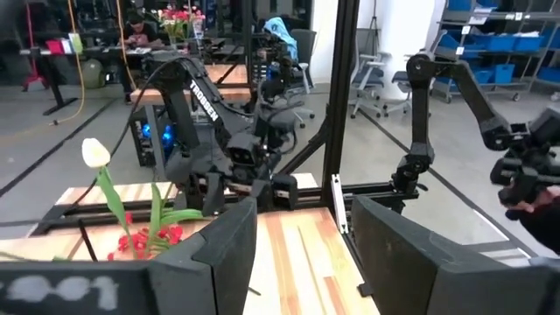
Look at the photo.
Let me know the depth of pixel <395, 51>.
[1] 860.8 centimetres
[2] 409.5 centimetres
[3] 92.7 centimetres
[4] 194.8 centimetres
2
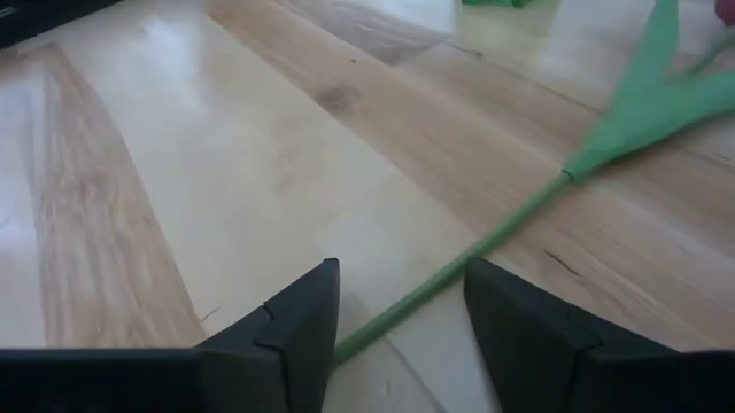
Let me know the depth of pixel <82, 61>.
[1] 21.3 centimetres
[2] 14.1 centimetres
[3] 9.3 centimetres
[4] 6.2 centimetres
1
